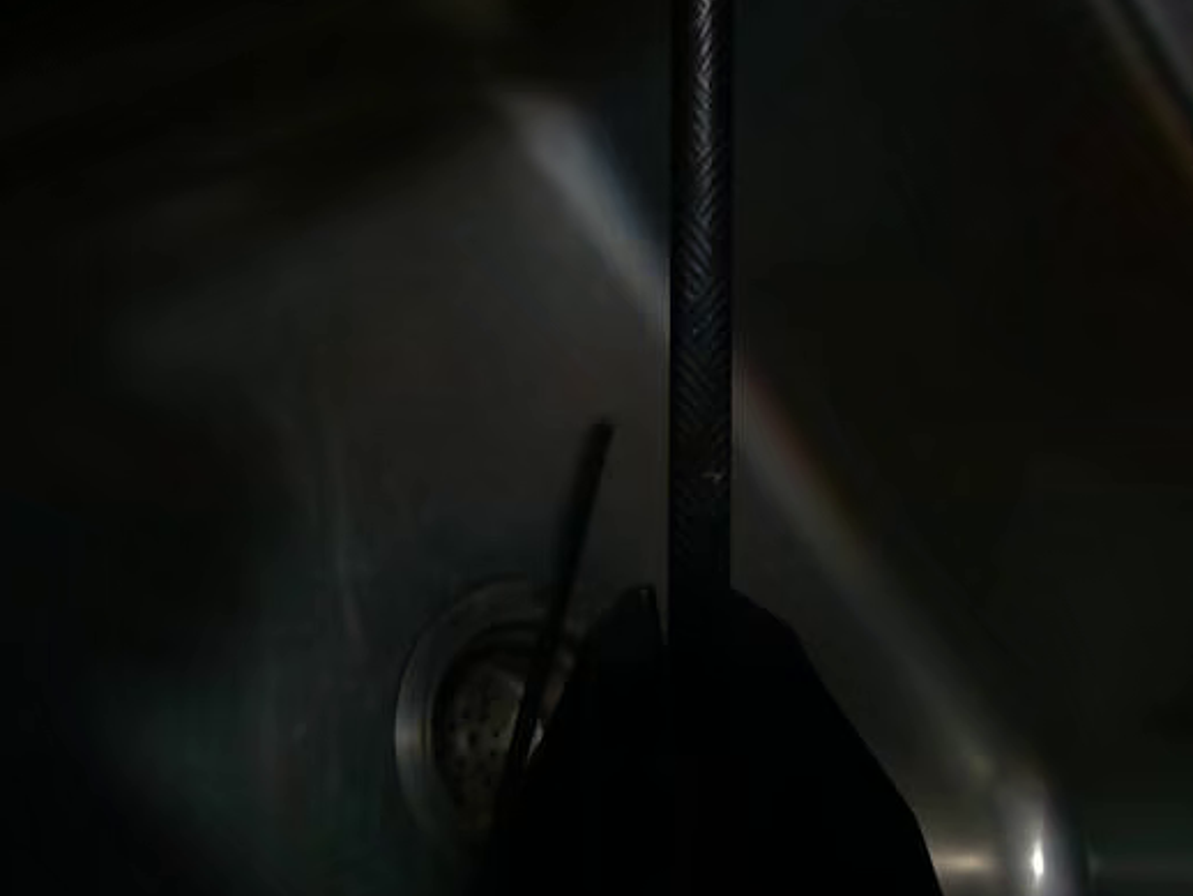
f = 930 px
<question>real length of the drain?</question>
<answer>7.8 centimeters</answer>
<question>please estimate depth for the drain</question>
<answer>30.1 centimeters</answer>
